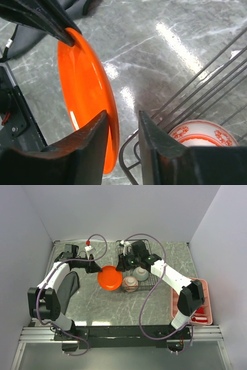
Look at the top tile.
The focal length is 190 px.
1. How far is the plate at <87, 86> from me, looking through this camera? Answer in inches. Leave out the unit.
8.3
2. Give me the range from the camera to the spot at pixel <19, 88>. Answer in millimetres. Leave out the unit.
501
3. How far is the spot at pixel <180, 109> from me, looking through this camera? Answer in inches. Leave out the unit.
12.8
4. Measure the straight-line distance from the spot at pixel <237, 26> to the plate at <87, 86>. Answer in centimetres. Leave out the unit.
25.8
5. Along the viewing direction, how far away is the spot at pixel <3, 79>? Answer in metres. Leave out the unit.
0.516
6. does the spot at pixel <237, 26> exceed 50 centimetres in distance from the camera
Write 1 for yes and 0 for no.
0
